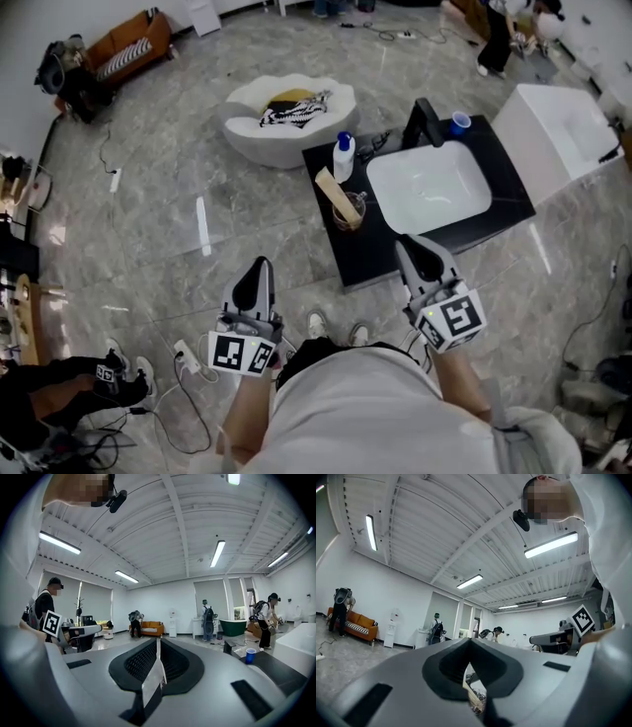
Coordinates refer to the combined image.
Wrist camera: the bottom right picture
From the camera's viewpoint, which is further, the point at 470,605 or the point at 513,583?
the point at 470,605

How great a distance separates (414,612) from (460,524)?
10.285 feet

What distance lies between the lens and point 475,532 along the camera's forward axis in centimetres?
138.5

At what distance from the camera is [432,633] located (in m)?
2.40

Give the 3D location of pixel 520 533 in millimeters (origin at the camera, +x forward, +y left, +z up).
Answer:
(1291, -952, 1341)

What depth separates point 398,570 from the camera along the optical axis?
7.533 ft

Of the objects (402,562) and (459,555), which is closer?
(459,555)

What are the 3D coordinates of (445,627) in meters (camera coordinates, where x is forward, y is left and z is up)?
(3.581, 1.330, -1.261)

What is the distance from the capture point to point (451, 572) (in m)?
2.72

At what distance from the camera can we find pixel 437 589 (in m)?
3.60

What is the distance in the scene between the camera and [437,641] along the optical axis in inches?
96.06

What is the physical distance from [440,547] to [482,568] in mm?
1315

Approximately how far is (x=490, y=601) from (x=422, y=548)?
4064 mm

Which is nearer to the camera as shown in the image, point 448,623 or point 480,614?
point 448,623

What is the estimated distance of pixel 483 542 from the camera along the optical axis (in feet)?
5.27

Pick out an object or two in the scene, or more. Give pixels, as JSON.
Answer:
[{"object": "cup", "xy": [478, 699]}]

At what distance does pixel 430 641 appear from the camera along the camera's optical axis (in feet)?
7.72

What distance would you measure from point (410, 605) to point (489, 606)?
4.01 meters
